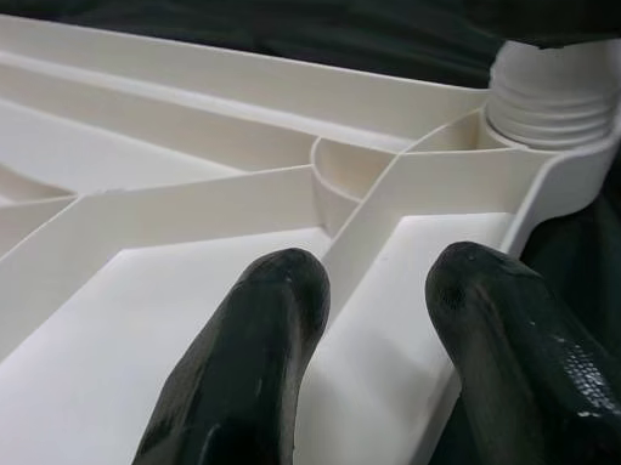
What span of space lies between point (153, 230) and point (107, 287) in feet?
0.09

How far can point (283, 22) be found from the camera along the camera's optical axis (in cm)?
31.5

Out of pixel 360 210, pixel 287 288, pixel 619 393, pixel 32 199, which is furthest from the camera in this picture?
pixel 32 199

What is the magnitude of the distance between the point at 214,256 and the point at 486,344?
0.14 m

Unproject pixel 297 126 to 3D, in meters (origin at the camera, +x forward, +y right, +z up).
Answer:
(0.232, -0.006, 0.049)

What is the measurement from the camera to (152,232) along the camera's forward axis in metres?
0.20

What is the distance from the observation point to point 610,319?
0.15 m

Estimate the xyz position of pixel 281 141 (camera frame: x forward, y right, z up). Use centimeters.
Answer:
(22.8, -1.3, 4.1)

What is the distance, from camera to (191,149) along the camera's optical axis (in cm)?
25.2

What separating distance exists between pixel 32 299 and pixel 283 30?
0.692 feet

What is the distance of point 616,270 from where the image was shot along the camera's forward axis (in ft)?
0.52

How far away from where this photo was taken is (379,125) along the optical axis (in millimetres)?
223

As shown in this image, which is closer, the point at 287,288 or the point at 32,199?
the point at 287,288

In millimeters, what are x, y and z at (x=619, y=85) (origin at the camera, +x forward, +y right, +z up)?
(150, 97, 46)

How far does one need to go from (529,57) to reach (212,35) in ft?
0.74

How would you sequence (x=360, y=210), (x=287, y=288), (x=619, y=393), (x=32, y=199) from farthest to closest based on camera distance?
(x=32, y=199), (x=360, y=210), (x=287, y=288), (x=619, y=393)

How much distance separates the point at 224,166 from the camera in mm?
245

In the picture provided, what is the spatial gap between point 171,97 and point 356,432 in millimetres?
201

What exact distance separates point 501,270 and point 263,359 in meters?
0.04

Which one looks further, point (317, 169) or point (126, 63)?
point (126, 63)

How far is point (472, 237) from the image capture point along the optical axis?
0.17 meters

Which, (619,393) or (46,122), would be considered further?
(46,122)

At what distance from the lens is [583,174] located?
0.538 ft
